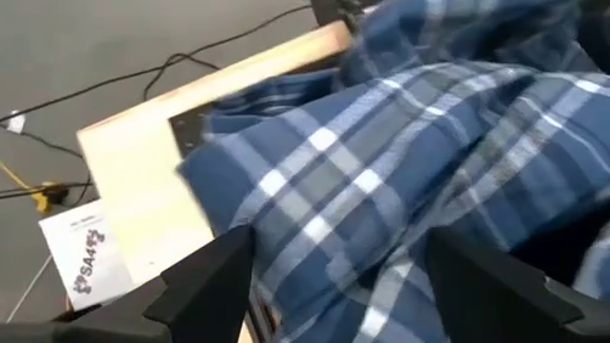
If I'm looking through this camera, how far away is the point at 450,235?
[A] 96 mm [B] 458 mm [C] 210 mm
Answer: A
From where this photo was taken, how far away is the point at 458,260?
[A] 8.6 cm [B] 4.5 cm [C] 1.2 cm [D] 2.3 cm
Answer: A
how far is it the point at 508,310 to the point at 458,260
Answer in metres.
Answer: 0.018 m
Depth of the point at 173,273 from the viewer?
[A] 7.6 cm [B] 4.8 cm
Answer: A
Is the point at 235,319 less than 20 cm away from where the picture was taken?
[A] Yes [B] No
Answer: A
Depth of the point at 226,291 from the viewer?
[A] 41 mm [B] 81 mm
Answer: B
